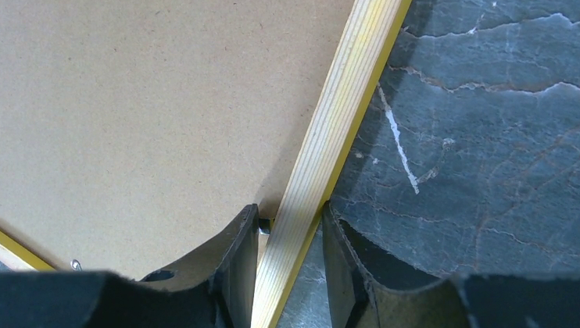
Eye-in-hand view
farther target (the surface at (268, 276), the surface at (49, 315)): the surface at (268, 276)
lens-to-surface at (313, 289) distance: 16.3 centimetres
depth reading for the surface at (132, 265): 19.4 centimetres
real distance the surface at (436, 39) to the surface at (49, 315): 13.2 centimetres
